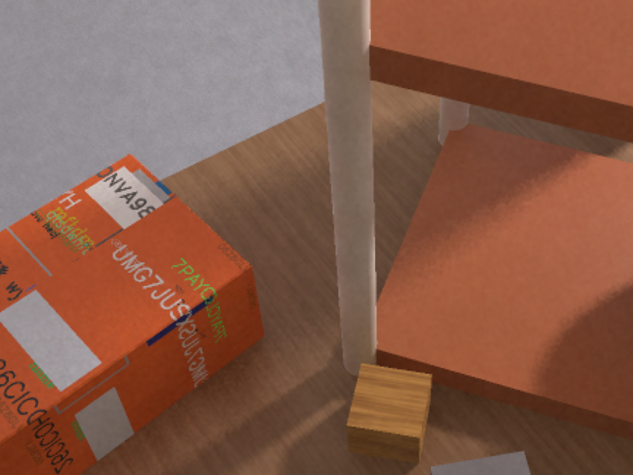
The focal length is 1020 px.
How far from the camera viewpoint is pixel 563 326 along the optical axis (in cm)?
49.4

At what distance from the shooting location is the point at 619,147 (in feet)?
1.922

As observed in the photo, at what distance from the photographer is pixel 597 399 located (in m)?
0.468

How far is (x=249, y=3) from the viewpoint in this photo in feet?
6.299

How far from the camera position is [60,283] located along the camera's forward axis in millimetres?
473

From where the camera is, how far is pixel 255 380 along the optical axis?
505 mm

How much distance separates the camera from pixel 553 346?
0.487m
